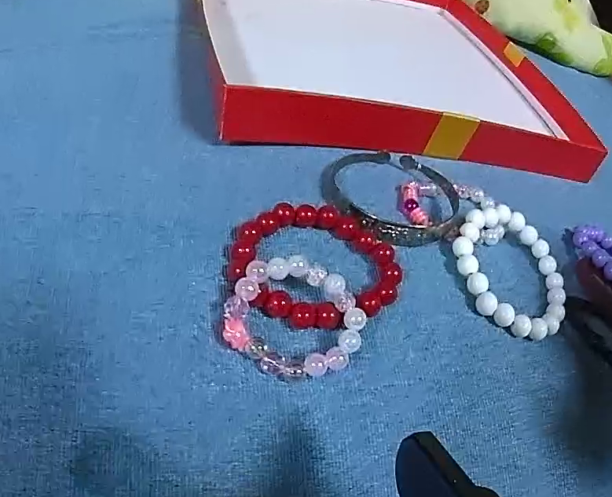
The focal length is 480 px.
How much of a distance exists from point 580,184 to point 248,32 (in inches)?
10.22

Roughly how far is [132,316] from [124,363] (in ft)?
0.060

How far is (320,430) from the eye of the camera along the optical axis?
149mm

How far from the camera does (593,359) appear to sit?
19.9 centimetres

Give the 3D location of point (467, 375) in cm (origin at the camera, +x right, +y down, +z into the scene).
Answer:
(6.4, 4.6, 17.5)

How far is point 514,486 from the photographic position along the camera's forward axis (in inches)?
5.99

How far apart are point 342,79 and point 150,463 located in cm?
25.1

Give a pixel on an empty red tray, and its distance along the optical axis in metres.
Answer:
[346,129], 0.241 metres

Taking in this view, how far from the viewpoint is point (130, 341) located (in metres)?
0.151

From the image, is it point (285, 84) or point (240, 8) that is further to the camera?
point (240, 8)

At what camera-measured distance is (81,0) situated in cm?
34.6

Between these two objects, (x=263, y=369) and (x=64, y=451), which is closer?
(x=64, y=451)

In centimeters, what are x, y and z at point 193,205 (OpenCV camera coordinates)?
(-4.6, -1.8, 19.8)

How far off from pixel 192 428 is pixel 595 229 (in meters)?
0.250

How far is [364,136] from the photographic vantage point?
0.247 metres

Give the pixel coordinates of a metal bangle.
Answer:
[354, 211]

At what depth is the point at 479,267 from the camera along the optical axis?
0.215 m

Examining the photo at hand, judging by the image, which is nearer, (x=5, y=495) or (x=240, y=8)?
(x=5, y=495)

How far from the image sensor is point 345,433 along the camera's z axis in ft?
0.493
